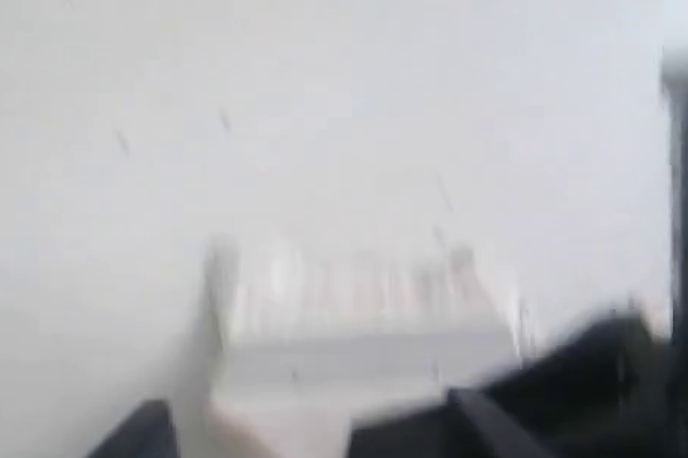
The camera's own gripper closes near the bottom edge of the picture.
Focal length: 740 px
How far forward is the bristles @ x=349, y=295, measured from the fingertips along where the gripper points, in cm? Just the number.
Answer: 14.4
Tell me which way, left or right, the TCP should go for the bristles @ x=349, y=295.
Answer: right
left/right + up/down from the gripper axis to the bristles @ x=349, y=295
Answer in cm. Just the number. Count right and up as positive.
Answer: 1.6, -3.7
